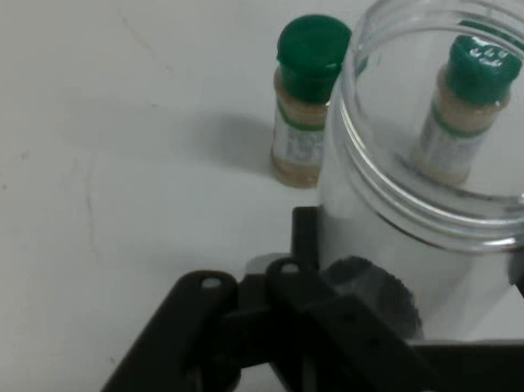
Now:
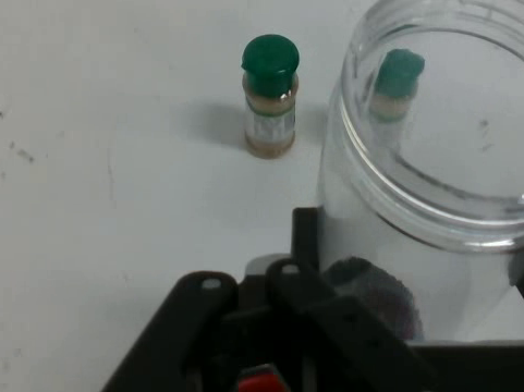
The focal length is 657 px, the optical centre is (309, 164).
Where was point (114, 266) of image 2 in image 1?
[95, 339]
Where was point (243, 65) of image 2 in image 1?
[278, 56]
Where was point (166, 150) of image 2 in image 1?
[166, 177]
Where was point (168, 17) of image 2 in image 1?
[167, 8]
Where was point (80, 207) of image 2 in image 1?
[48, 256]
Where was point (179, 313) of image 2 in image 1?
on the gripper
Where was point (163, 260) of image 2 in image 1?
hidden
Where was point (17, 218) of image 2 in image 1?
out of view
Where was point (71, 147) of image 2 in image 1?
[38, 174]
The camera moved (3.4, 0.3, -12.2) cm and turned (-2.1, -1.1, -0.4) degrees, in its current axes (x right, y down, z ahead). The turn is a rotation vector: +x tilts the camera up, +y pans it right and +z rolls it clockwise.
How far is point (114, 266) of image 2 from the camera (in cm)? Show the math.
Same point in image 1: (95, 339)
Lens distortion: small
Without the rotation = (95, 339) rotated by (2.1, 1.1, 0.4) degrees = (110, 311)
Parallax in y = 311 − 266 = 45 px
Pixels from centre = 311 − 164 = 147 px
Depth = (focal length × move down − pixels from centre × move ahead) / parallax = (657 × 0.3 − 147 × (-12.2)) / 45 = (197.1 − (-1793.4)) / 45 = 1990.5 / 45 = 44.2 cm
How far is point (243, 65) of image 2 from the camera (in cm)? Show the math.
Same point in image 1: (278, 56)
Lens distortion: small
Without the rotation = (278, 56) rotated by (2.1, 1.1, 0.4) degrees = (291, 31)
Parallax in x = 291 − 243 = 48 px
Pixels from centre = 291 − 309 = -18 px
Depth = (focal length × move right − pixels from centre × move ahead) / parallax = (657 × 3.4 − (-18) × (-12.2)) / 48 = (2233.8 − 219.6) / 48 = 2014.2 / 48 = 42.0 cm
